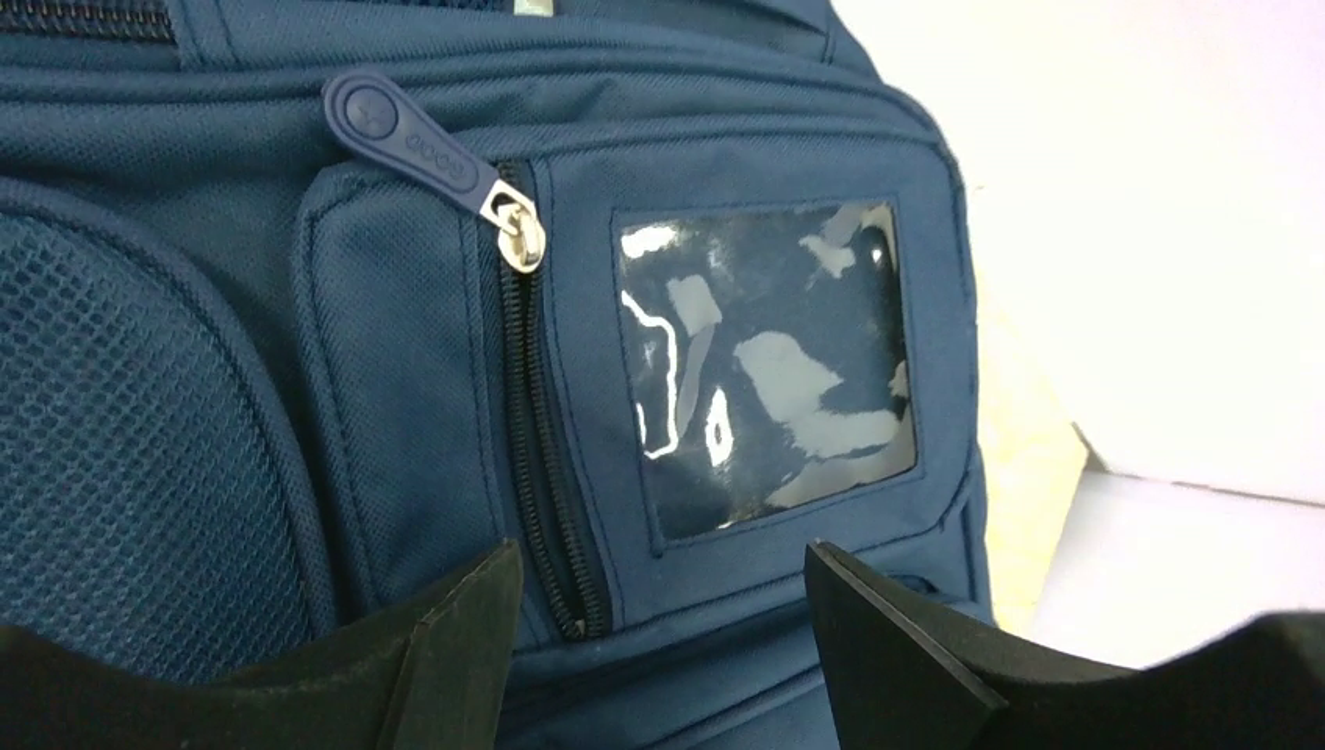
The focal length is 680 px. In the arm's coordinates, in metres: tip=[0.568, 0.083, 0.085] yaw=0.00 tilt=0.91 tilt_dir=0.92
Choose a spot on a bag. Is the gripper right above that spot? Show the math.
Bag: at (480, 274)
Where the gripper would land: (649, 545)
Error right in the image ≈ -0.037 m
Error up in the image ≈ 0.058 m
Image right, in the arm's axes = (cos(yaw), sin(yaw)) = (cos(0.00), sin(0.00)) = (1.000, 0.000)
Image up, in the arm's axes = (-sin(yaw), cos(yaw)) = (0.000, 1.000)
Move = error right * image right + error up * image up = -0.037 * (1.000, 0.000) + 0.058 * (0.000, 1.000) = (-0.037, 0.058) m
New position = tip + move = (0.568, 0.083) + (-0.037, 0.058) = (0.531, 0.141) m
Length of the move = sqrt((-0.037)^2 + 0.058^2) = 0.069 m
Lined up (within 0.02 m)? 0.069 >= 0.02, so no
